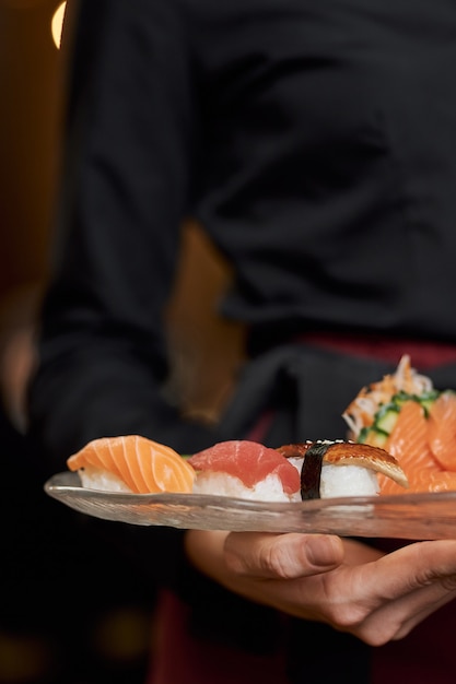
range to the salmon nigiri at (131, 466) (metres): 0.726
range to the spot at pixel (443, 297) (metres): 0.956
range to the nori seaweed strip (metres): 0.694
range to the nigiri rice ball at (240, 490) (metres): 0.710
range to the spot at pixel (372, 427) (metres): 0.756
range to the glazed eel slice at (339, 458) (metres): 0.688
